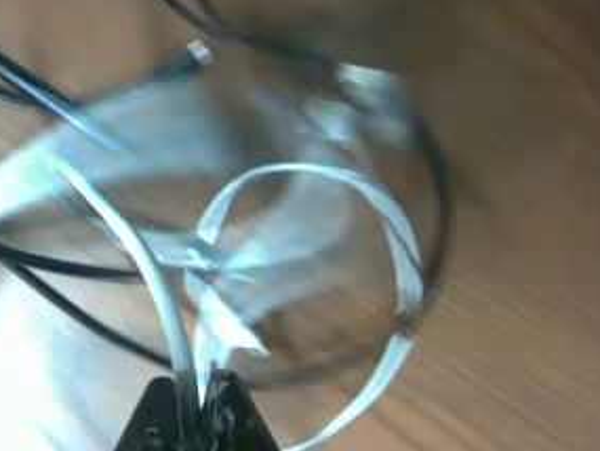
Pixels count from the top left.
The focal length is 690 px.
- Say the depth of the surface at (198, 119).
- 308 millimeters
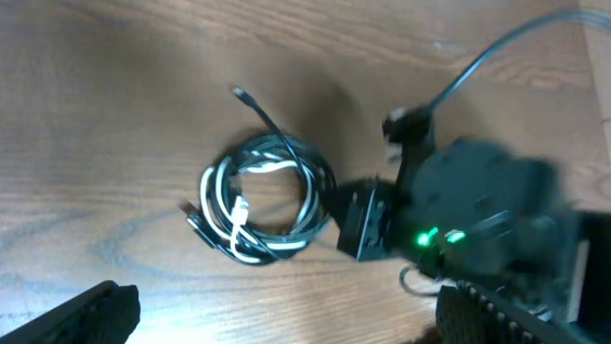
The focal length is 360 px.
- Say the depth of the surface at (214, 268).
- 353 millimeters
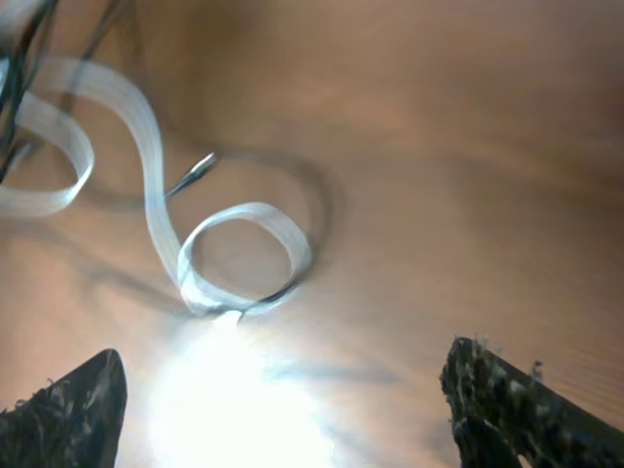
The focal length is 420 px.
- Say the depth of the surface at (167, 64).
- 395 millimeters
